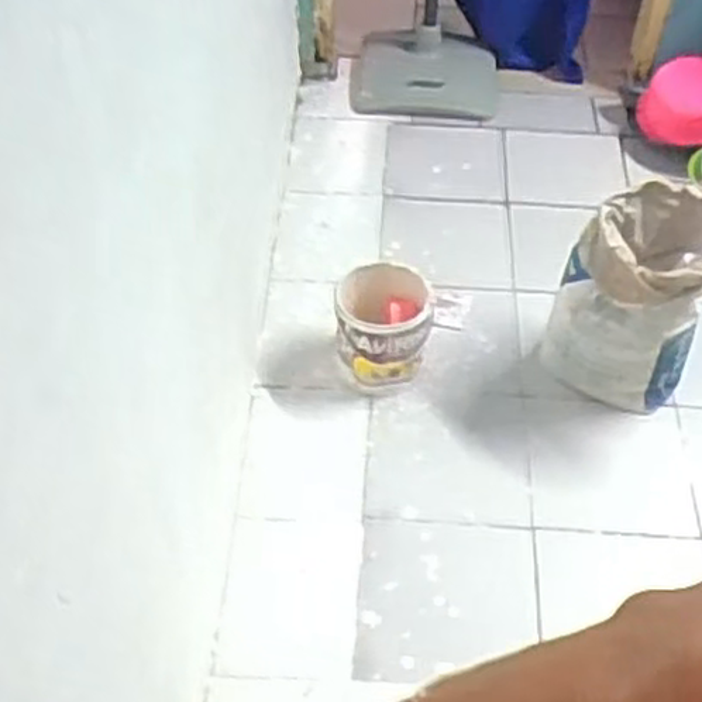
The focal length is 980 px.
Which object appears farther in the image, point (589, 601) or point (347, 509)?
point (347, 509)

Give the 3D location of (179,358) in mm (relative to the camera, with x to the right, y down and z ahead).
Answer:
(-313, 14, 1808)

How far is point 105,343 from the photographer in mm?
1760

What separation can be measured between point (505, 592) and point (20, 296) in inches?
39.56

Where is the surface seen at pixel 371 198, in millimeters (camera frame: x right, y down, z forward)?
(45, -338, 2161)

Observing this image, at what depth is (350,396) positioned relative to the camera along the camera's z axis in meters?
1.80

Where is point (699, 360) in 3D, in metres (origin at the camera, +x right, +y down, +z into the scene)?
(0.658, 0.017, 1.830)

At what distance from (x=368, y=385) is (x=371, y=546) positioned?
0.31m

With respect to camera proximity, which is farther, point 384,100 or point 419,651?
point 384,100

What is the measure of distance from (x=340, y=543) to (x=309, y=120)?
968 millimetres

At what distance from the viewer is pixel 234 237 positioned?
1941mm

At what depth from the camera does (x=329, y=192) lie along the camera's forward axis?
7.155 ft

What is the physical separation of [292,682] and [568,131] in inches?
55.35

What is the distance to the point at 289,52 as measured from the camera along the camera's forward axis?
2147mm

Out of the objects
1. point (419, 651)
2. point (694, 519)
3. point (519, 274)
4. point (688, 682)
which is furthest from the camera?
point (519, 274)

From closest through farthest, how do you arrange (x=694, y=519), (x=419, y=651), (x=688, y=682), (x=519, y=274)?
(x=688, y=682)
(x=419, y=651)
(x=694, y=519)
(x=519, y=274)

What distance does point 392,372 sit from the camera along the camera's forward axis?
1.76m

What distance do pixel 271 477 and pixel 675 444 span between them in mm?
725

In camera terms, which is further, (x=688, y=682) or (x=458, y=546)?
(x=458, y=546)

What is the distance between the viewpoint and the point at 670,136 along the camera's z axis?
2.16m

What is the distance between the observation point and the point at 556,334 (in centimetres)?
170.7

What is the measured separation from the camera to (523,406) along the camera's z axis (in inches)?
69.78

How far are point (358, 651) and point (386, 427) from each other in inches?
16.60
